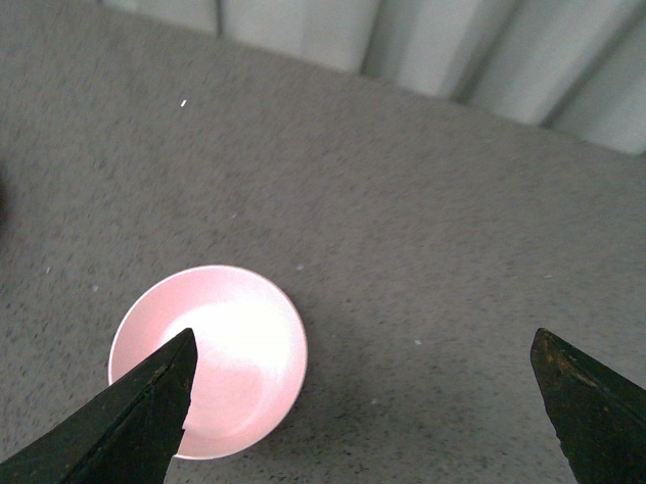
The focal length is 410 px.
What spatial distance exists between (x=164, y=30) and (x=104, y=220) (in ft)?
0.826

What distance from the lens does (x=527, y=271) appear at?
0.372 m

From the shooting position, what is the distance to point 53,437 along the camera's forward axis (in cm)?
6.5

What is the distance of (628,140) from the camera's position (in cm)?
48.3

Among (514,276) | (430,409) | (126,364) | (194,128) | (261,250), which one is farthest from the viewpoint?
(194,128)

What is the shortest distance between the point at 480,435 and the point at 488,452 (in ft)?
0.039

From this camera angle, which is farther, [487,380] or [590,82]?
[590,82]

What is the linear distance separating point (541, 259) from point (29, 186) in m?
0.460

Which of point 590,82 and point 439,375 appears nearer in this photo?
point 439,375

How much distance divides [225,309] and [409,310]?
5.81 inches

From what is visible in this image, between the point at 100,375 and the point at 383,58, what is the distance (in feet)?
1.417

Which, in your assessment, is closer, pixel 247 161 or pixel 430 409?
pixel 430 409

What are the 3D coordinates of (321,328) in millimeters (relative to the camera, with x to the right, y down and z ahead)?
(-1, 68, 319)

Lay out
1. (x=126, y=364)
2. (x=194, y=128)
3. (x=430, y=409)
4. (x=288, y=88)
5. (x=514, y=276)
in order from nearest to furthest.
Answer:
(x=126, y=364) → (x=430, y=409) → (x=514, y=276) → (x=194, y=128) → (x=288, y=88)

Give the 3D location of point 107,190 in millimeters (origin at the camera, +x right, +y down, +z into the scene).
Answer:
(-186, -45, 351)

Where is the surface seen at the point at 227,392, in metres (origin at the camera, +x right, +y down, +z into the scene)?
(-0.068, 0.107, 0.286)

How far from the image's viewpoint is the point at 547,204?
41.5 centimetres

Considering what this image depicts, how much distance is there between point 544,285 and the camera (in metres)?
0.366

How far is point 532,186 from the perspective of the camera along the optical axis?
425 millimetres

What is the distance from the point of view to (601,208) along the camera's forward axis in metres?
0.424

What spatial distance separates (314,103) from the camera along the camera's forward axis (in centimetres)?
43.6

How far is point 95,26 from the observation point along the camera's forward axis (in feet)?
1.465

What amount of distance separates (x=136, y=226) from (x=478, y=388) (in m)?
0.305
